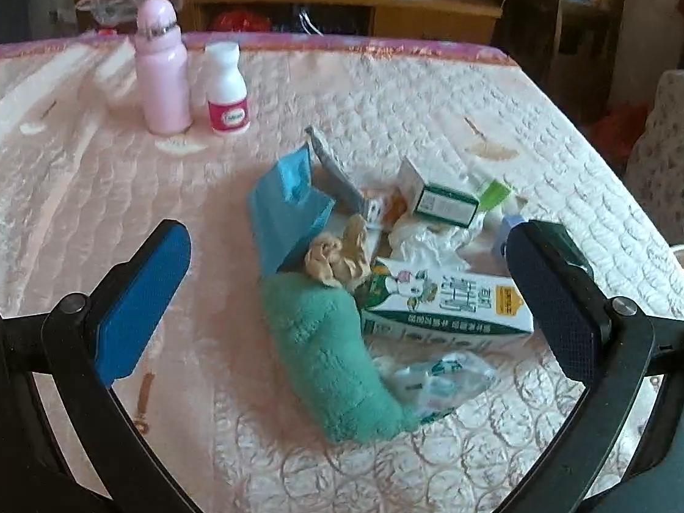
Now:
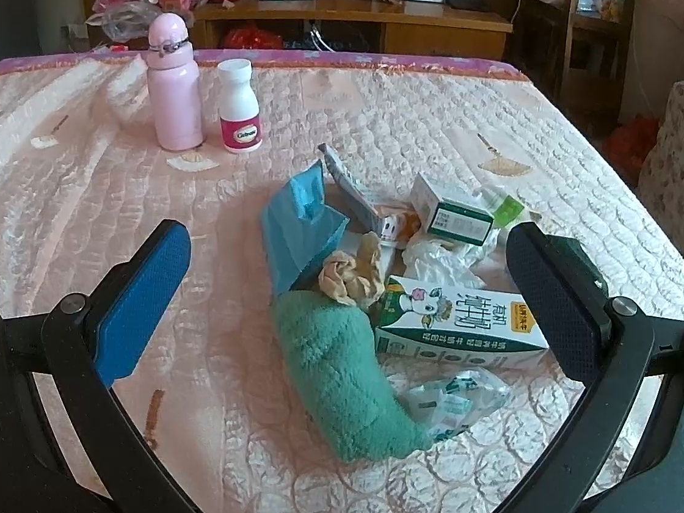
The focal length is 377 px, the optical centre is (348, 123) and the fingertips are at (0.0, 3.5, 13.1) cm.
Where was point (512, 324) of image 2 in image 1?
[497, 307]
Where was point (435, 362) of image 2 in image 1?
[420, 344]
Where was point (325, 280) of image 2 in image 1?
[312, 262]
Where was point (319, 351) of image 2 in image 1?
[306, 333]
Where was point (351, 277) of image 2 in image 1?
[337, 259]
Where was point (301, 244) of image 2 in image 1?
[288, 226]
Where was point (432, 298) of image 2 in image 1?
[417, 280]
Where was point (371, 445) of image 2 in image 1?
[358, 427]
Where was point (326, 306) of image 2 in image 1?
[312, 288]
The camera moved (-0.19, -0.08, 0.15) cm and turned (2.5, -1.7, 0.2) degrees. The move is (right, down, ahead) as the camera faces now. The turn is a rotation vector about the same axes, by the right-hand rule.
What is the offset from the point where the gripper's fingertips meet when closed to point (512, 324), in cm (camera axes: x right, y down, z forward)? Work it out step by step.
Match in image 1: (497, 307)
Lens distortion: too large to triangulate
Depth: about 20.7 cm
Right of the camera: about 10.8 cm
Down from the camera: about 13.4 cm
Offset = (right, down, depth) - fingertips = (10.8, 13.4, 20.7) - (0.0, 3.5, 13.1) = (10.8, 9.9, 7.6) cm
Between the fingers? no
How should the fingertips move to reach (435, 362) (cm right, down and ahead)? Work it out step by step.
Match in image 1: (420, 344)
Lens distortion: too large to triangulate
Depth: about 21.7 cm
Right of the camera: about 6.0 cm
Down from the camera: about 16.5 cm
Offset = (right, down, depth) - fingertips = (6.0, 16.5, 21.7) - (0.0, 3.5, 13.1) = (6.0, 13.0, 8.6) cm
Between the fingers? no
